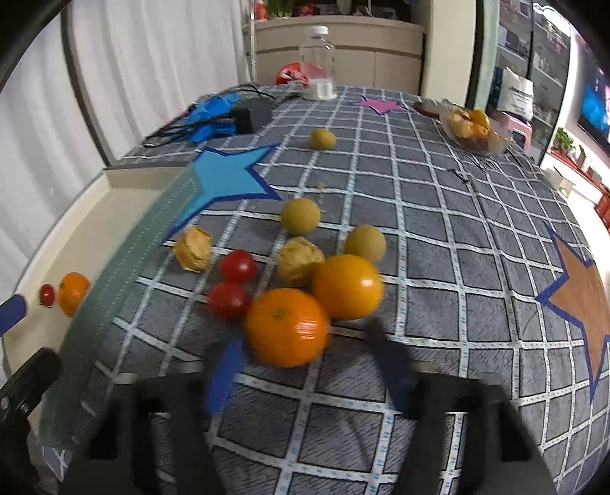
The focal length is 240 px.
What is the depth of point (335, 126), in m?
0.29
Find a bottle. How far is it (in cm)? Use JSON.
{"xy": [314, 66], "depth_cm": 32.5}
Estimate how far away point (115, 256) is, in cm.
12.7
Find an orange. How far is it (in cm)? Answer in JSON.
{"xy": [286, 323], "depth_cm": 9.8}
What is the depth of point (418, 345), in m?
0.11
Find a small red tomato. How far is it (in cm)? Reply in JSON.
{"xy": [238, 267], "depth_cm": 13.5}
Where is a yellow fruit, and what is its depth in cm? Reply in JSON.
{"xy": [365, 241], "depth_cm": 13.6}
